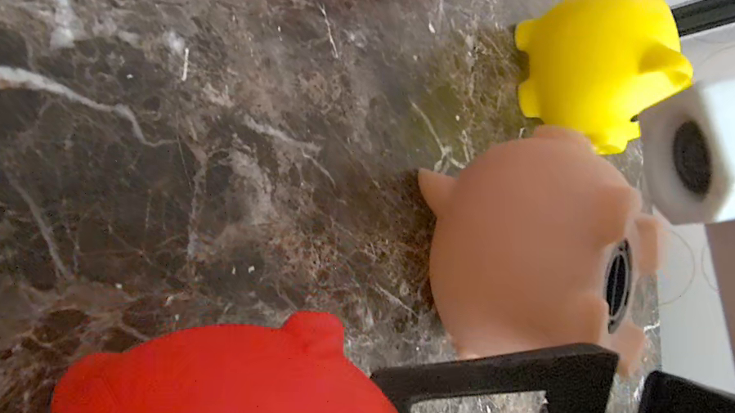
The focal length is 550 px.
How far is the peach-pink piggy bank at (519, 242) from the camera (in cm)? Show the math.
Physical size ≈ 11.7 cm
Endpoints: (432, 235), (660, 255)
Apparent size = √((660 - 432)² + (255 - 235)²) = 229 px
Distance from the camera = focal length · physical size / apparent size = 550 · 11.7 / 229 = 28.1 cm
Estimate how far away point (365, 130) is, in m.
0.292
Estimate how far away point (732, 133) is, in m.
0.127
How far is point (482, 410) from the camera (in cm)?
35.5
